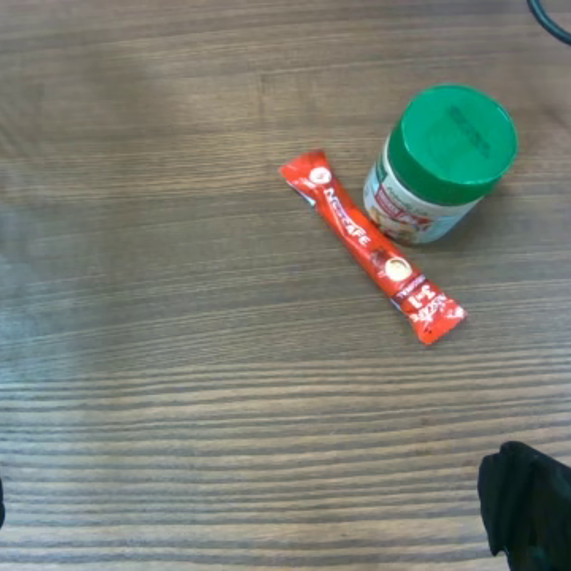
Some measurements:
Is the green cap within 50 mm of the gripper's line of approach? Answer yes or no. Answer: No
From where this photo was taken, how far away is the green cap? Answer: Looks like 282 mm.
